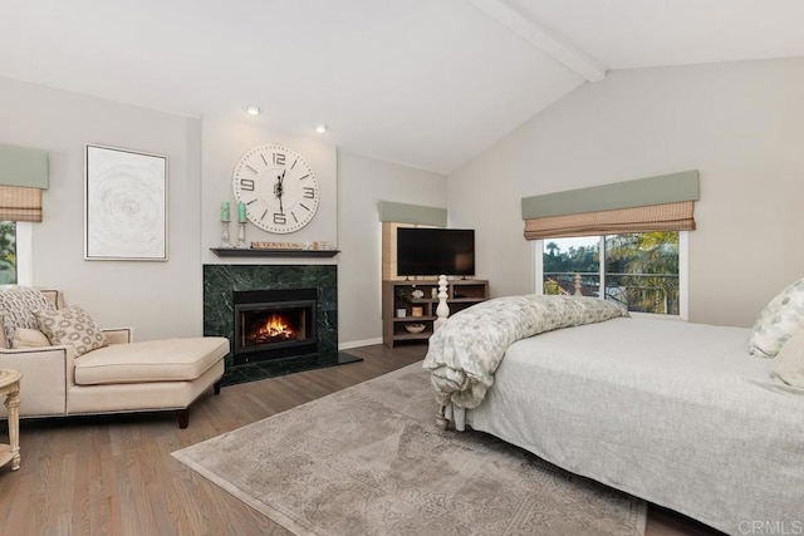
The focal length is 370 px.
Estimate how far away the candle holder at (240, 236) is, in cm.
373.8
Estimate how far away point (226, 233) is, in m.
3.662
